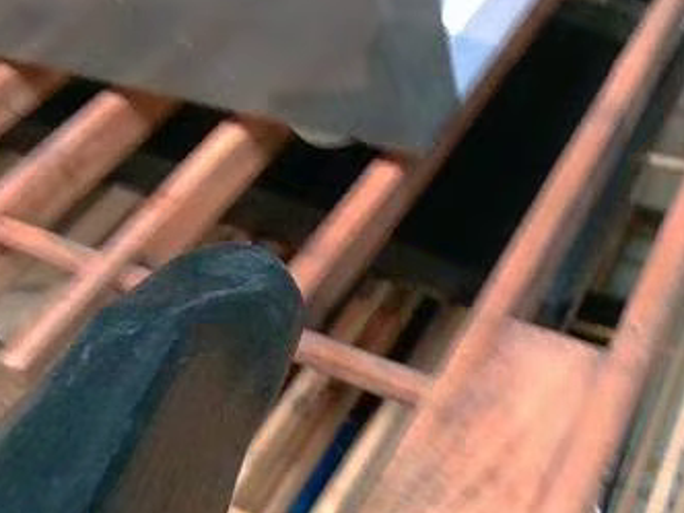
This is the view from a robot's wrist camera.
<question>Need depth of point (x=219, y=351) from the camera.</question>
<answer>82 millimeters</answer>
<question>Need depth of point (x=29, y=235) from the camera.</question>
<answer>216 millimeters</answer>
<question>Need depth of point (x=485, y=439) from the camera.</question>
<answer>147 millimeters</answer>
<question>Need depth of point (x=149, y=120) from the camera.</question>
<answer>254 millimeters</answer>
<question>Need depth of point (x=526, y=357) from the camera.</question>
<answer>157 millimeters</answer>
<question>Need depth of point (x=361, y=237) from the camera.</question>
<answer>196 millimeters</answer>
